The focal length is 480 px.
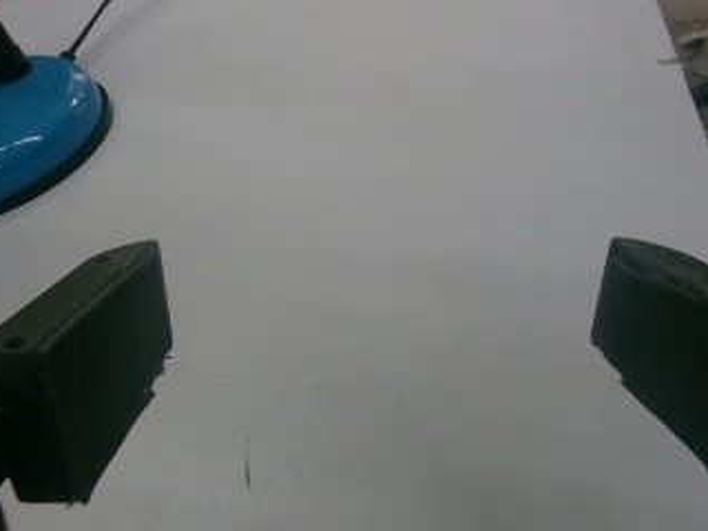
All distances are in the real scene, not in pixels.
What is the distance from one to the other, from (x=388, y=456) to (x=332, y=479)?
17mm

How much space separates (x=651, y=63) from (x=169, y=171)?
25.6cm

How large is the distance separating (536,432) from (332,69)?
23.3cm

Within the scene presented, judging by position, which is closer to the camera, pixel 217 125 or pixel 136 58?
pixel 217 125

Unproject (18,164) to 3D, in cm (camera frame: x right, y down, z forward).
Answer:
(-16.6, -5.0, 23.3)

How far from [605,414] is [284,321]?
10.8 cm

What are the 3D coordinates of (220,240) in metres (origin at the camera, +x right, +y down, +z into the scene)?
(-0.058, -0.011, 0.207)

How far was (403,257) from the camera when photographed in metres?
0.189

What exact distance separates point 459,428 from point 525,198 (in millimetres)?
104

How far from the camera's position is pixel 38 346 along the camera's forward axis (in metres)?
0.060

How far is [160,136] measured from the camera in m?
0.264

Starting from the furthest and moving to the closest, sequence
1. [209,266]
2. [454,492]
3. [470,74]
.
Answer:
[470,74] → [209,266] → [454,492]

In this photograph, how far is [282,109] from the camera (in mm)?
267

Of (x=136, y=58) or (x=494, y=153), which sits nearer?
(x=494, y=153)

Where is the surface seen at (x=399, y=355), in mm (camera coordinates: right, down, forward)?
(15, 30, 162)

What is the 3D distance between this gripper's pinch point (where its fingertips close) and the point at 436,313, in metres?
0.063

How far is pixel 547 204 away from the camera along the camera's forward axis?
7.77 inches

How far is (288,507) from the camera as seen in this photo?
0.135 m

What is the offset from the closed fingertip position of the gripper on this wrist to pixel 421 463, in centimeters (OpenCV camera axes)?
(1.3, 4.9, 2.7)

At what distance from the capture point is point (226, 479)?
14.2cm

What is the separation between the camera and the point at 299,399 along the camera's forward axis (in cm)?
15.6

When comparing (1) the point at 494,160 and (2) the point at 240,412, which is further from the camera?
(1) the point at 494,160

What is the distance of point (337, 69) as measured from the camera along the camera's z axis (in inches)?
11.34

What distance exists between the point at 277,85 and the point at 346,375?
0.639 ft

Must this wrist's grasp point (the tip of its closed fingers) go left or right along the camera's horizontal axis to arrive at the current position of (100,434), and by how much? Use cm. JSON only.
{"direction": "left", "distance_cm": 4.5}

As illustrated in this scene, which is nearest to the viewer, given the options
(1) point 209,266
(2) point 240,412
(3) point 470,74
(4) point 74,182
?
(2) point 240,412

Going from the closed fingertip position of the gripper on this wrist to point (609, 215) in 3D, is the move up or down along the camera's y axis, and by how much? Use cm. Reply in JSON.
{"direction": "up", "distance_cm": 2.8}
